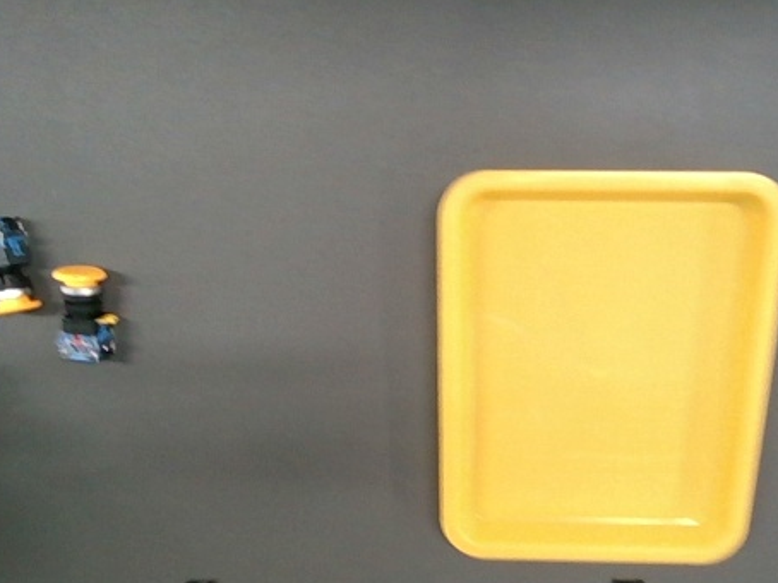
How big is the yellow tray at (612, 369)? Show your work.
Real size ≈ 33.5 cm
Edges: (612, 560), (615, 171)
Size in pixels = sqrt((615 - 612)^2 + (560 - 171)^2) = 389 px
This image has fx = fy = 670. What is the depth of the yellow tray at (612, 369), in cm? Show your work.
Depth = focal length * real size / size in pixels = 670 * 33.5 / 389 = 57.7 cm
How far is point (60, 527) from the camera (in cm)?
64.5
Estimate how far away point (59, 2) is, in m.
0.51
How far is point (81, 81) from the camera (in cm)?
52.5
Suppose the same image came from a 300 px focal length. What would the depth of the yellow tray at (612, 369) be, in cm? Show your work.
Depth = focal length * real size / size in pixels = 300 * 33.5 / 389 = 25.8 cm
